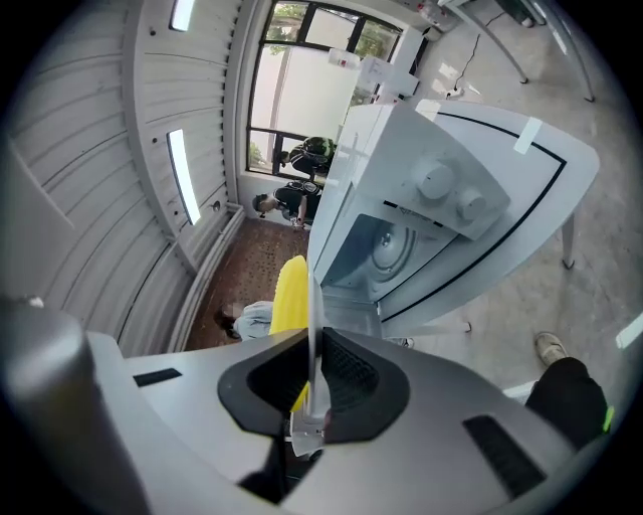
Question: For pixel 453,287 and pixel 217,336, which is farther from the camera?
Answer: pixel 217,336

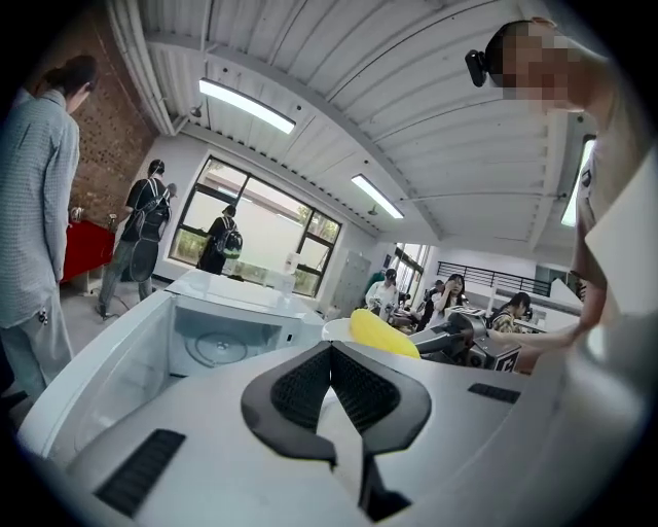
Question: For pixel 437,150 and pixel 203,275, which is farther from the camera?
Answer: pixel 437,150

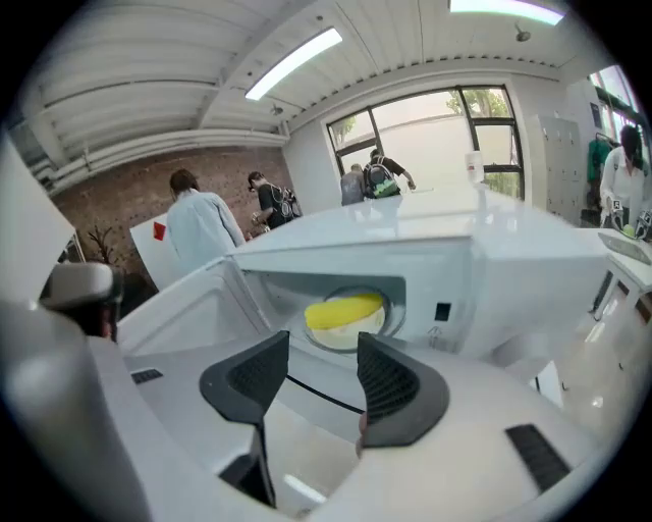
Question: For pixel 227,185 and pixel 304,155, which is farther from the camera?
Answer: pixel 304,155

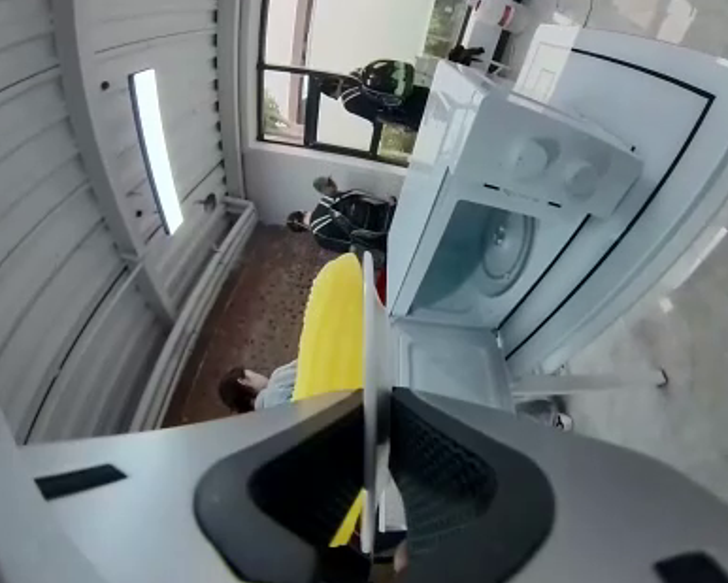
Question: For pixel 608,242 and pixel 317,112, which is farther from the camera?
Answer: pixel 317,112

